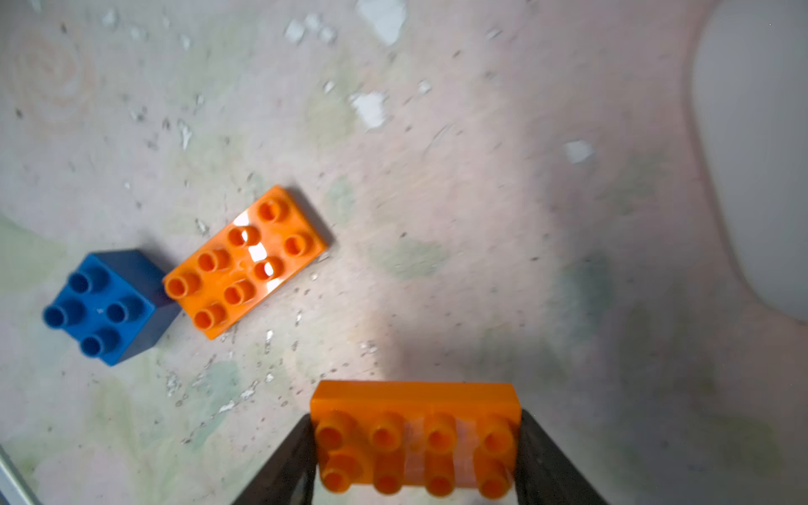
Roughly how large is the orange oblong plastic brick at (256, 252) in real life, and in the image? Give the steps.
Actual span ≈ 6.4 cm
Endpoints: (185, 311), (303, 215)
Span in pixels = √((303 - 185)² + (311 - 215)²) = 152 px
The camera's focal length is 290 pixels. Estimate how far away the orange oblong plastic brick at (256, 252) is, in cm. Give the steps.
Distance = focal length · actual span / span in pixels = 290 · 6.4 / 152 = 12.2 cm
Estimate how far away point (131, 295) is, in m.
0.111
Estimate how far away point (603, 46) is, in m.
0.122
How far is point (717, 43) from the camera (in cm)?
12.2
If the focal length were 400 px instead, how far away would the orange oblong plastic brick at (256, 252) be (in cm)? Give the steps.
Distance = focal length · actual span / span in pixels = 400 · 6.4 / 152 = 16.8 cm
